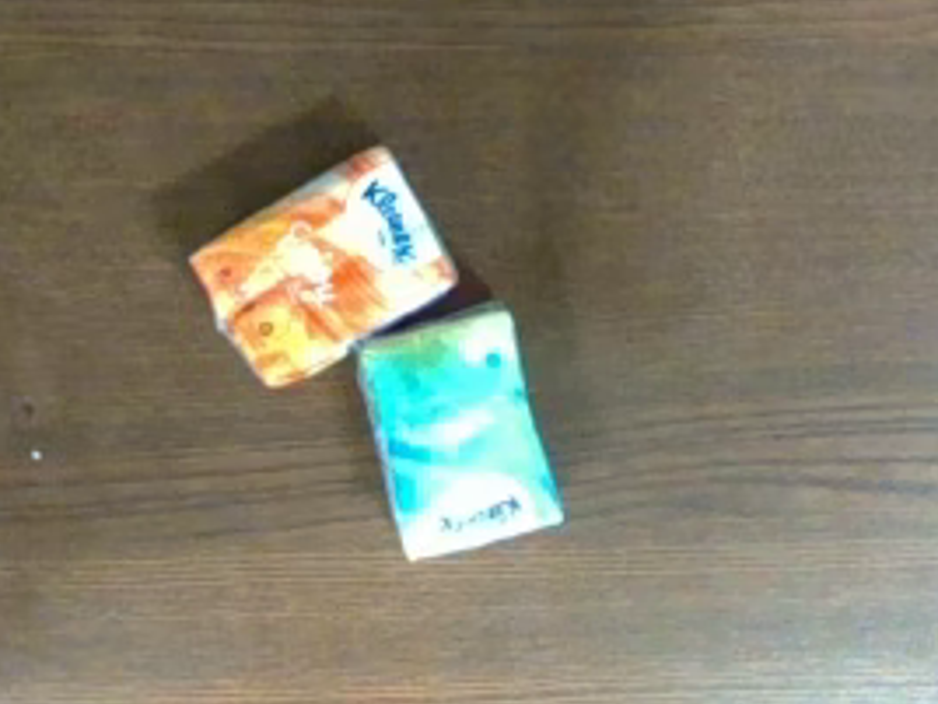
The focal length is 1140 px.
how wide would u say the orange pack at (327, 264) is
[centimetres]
5.3 centimetres
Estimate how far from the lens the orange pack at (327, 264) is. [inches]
14.7 inches
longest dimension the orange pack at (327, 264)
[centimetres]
7.4 centimetres
